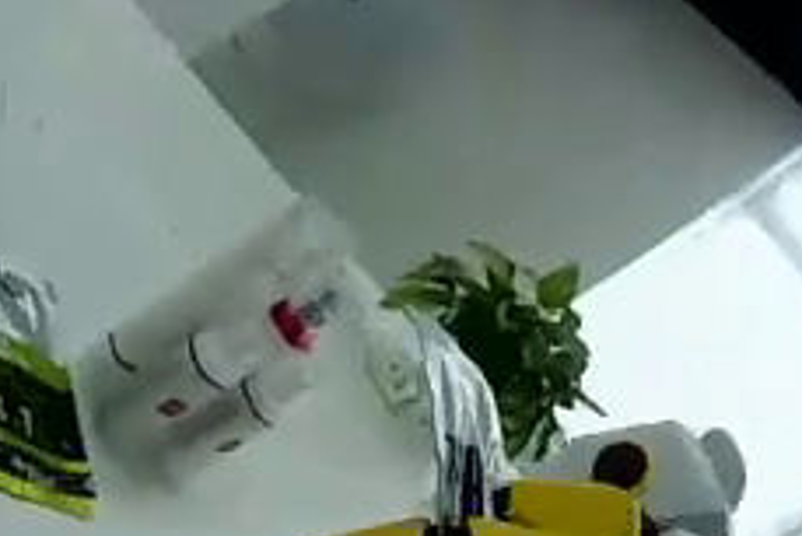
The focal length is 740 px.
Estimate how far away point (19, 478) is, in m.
0.281
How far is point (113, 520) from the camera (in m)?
0.335
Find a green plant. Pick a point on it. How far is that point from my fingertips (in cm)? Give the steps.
Where the fingertips would meet: at (421, 468), depth ≈ 12.4 cm
Green plant: at (516, 320), depth ≈ 116.0 cm
Forward = object depth − fingertip depth = 116.0 − 12.4 = 103.6 cm
Right of the fingertips ≈ 13.1 cm
Down from the fingertips ≈ 16.9 cm
Total distance = √(forward² + right² + down²) = √(103.6² + 13.1² + 16.9²) = 105.8 cm
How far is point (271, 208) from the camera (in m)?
1.206
